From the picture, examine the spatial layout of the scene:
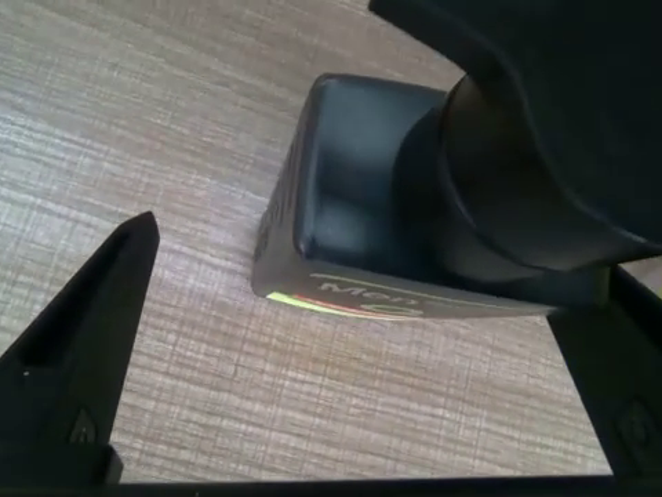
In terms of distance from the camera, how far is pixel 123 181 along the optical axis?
15.8cm

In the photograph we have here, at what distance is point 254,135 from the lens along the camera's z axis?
0.176 meters

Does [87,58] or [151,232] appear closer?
[151,232]

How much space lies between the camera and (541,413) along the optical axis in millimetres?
188

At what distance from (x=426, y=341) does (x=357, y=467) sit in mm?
54

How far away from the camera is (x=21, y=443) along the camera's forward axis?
59 mm

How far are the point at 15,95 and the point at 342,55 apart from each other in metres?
0.129

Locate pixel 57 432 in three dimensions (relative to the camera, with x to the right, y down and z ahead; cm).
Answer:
(-4.2, 2.8, 6.5)

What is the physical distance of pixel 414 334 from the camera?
0.589 ft

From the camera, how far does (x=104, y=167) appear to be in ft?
0.516

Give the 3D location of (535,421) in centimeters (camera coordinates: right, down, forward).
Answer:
(8.2, 7.0, 18.7)

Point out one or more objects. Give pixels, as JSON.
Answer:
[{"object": "dark box", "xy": [353, 193]}]

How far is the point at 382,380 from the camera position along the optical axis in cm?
17.3

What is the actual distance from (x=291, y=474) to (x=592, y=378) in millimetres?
108

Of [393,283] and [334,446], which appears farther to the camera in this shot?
[334,446]

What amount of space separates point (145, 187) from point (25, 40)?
7.1 centimetres

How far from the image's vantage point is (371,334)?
175mm
